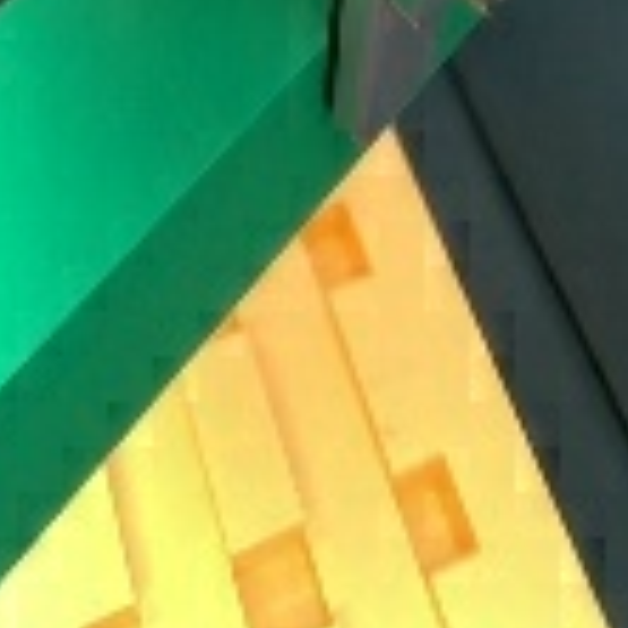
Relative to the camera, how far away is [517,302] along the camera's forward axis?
0.478 m

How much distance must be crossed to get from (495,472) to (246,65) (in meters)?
0.275

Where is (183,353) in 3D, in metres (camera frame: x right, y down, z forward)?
(-0.021, 0.005, 0.144)

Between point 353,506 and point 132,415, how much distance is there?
25.4 cm

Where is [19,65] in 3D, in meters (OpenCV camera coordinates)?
(-0.045, -0.028, 0.129)

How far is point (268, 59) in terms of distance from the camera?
0.137m

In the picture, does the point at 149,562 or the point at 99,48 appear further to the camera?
the point at 149,562

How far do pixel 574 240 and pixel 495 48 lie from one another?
0.097m

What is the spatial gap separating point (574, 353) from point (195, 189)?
37.5 centimetres

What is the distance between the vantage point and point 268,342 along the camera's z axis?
1.340 ft

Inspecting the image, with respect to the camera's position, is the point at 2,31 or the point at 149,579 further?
the point at 149,579

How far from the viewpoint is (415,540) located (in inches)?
15.63

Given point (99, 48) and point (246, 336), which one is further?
point (246, 336)

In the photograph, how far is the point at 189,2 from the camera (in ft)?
0.457

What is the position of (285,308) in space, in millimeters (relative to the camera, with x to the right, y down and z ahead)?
(-14, -3, 416)

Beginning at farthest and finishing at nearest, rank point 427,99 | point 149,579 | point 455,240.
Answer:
point 427,99 > point 455,240 > point 149,579

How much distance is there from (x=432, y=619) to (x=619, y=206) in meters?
0.189

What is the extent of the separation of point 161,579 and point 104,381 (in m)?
0.253

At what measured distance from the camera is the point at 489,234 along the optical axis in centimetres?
49.2

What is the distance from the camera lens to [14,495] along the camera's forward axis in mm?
121

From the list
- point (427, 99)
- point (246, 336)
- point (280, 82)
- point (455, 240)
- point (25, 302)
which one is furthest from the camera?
point (427, 99)

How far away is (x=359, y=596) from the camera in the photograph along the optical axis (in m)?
0.372

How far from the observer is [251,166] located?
137mm
